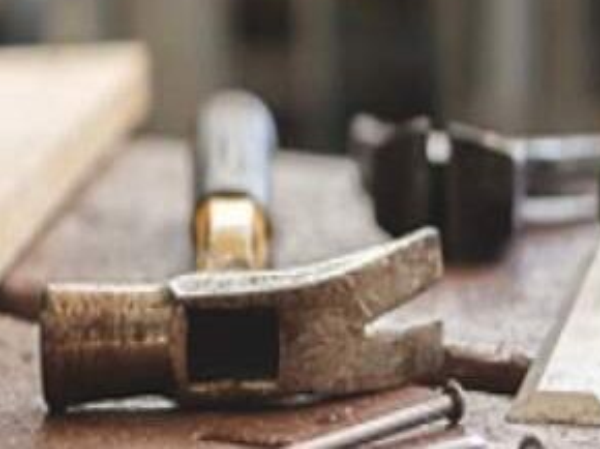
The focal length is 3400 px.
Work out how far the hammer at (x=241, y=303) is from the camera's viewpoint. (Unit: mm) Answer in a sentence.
Looking through the camera, the hammer at (x=241, y=303) is about 812mm away.

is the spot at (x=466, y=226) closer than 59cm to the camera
no

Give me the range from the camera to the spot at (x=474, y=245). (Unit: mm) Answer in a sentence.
Relative to the camera, the spot at (x=474, y=245) sits at a depth of 956mm.

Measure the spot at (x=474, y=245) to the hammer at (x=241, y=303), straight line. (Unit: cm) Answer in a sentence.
The spot at (x=474, y=245) and the hammer at (x=241, y=303) are 16.4cm apart.

